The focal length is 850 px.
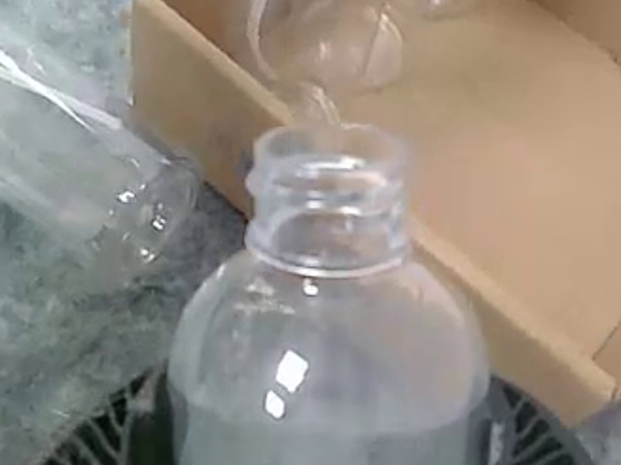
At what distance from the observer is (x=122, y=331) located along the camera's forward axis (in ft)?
0.78

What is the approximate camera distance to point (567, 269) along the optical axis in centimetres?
26.8

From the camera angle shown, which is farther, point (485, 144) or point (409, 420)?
point (485, 144)

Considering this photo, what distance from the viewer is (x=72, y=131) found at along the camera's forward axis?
10.50 inches

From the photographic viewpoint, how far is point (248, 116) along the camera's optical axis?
0.712 feet

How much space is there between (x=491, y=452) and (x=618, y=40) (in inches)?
9.12

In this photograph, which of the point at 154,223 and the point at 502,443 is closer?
the point at 502,443

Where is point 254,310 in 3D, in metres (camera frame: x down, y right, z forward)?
(0.011, -0.008, 0.116)

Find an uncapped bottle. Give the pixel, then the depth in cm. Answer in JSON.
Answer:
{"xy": [317, 331], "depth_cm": 11.4}

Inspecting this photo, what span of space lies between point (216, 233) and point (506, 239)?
3.61 inches

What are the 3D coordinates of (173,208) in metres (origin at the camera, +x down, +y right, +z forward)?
(-0.007, -0.042, 0.258)

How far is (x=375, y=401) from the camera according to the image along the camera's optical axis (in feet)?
0.37

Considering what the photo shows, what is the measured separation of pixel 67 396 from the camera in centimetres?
22.4

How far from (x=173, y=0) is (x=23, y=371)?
10.8 centimetres

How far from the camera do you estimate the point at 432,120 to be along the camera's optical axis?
0.29m

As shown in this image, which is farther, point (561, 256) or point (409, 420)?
point (561, 256)

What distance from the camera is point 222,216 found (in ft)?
0.85

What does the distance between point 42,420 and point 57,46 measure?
128 mm
